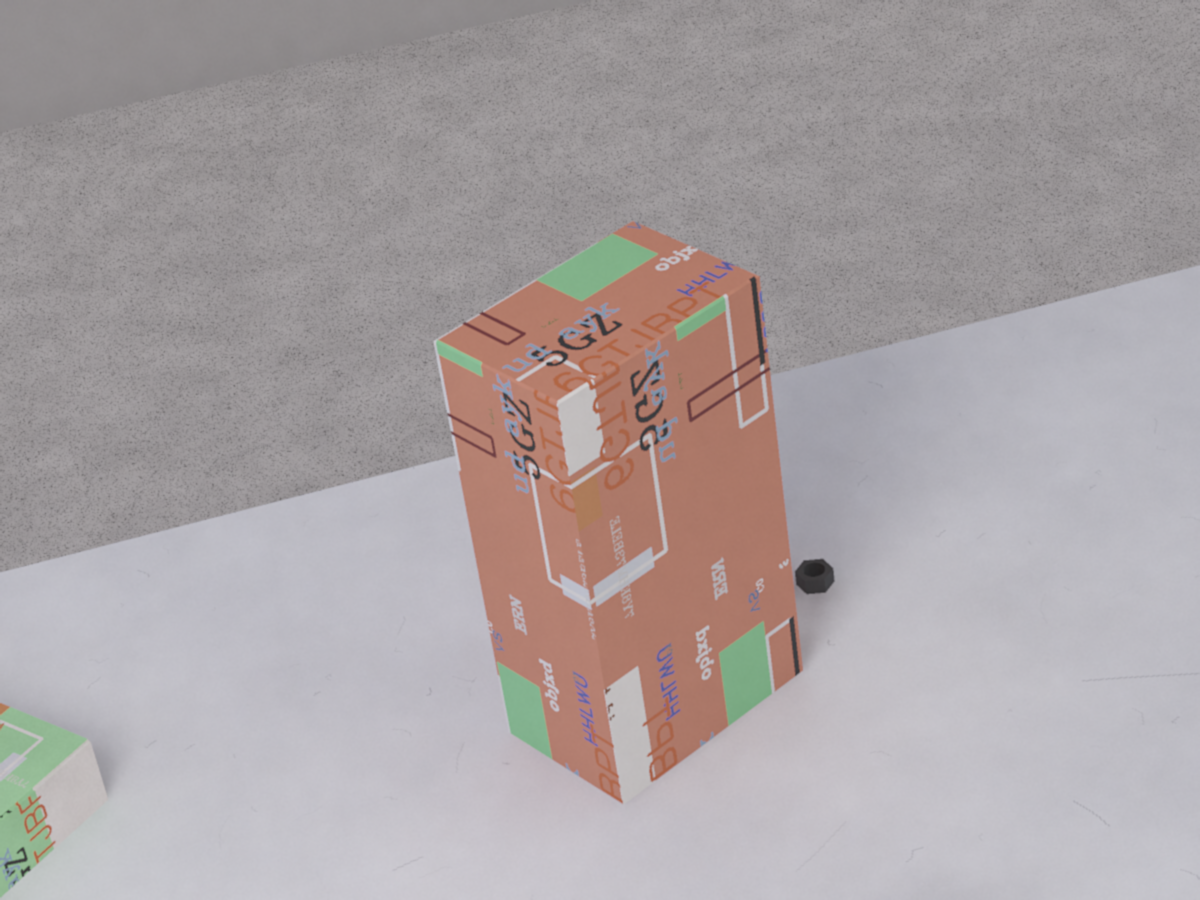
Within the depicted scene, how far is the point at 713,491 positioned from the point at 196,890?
0.228 metres

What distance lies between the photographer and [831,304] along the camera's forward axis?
280.1 cm

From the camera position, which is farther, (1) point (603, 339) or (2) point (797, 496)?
(2) point (797, 496)

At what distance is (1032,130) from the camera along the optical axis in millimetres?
3026

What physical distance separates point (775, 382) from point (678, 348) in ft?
0.898

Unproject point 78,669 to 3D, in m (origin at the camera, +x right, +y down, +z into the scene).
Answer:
(-0.202, 0.085, 1.097)

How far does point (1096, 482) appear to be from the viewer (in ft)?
3.646

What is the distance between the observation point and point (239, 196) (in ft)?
10.261

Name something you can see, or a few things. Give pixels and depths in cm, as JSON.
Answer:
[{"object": "box", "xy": [625, 504], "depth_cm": 93.6}]

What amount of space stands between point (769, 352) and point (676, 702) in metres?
1.766

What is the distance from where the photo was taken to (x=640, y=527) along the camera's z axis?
946 mm

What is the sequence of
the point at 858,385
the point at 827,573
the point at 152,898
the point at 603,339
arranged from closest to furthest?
1. the point at 603,339
2. the point at 152,898
3. the point at 827,573
4. the point at 858,385

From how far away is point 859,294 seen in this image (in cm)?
280.9

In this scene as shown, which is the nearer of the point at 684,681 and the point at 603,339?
the point at 603,339

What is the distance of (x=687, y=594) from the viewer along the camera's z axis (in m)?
0.976

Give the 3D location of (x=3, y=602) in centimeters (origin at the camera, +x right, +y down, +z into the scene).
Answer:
(-23.9, 6.1, 113.8)

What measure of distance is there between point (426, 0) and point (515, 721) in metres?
2.423

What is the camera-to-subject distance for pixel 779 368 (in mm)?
2721
